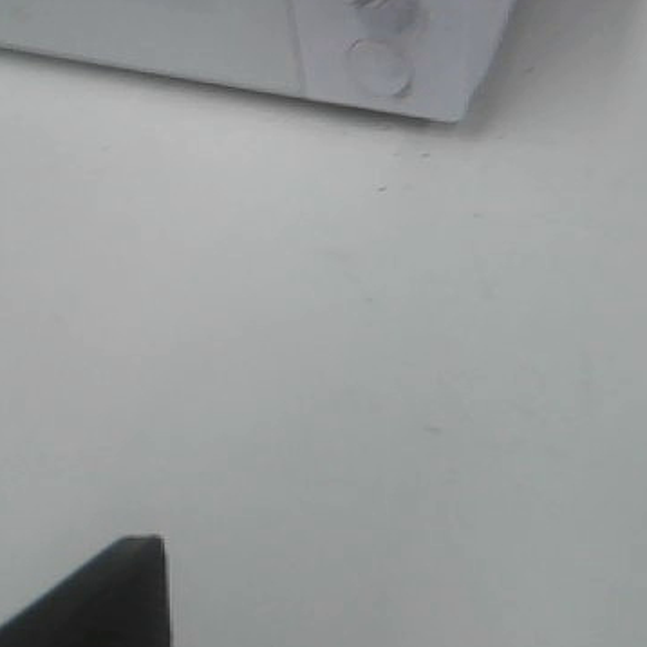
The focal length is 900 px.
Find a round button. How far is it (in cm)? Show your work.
Location: (380, 69)
Opposite edges: (349, 68), (411, 68)
Size in pixels = 411 − 349 = 62 px
Actual size ≈ 3.4 cm
Distance = focal length × actual size / size in pixels = 900 × 3.4 / 62 = 49.4 cm
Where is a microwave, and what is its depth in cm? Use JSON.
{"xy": [396, 38], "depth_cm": 46.0}
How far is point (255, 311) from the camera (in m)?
0.446
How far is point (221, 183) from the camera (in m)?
0.498
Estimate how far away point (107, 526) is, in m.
0.388
